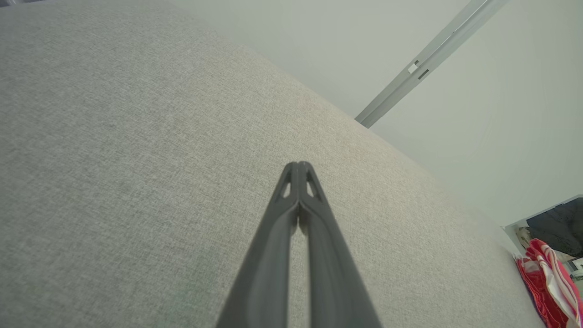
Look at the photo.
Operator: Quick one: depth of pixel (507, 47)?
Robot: 59.0 cm.
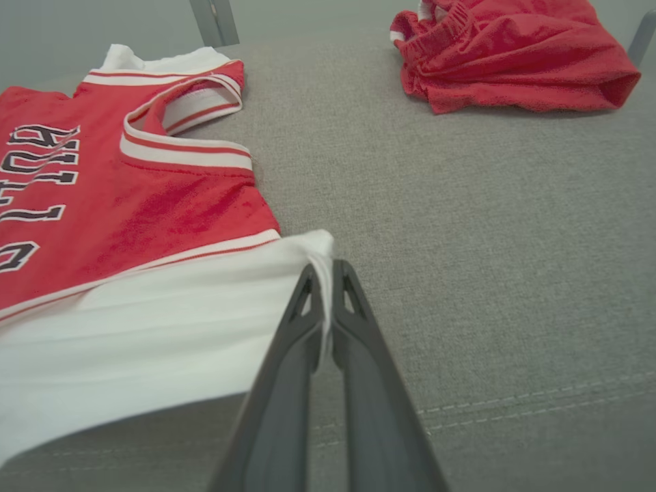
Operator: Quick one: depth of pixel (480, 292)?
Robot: 16.5 cm.
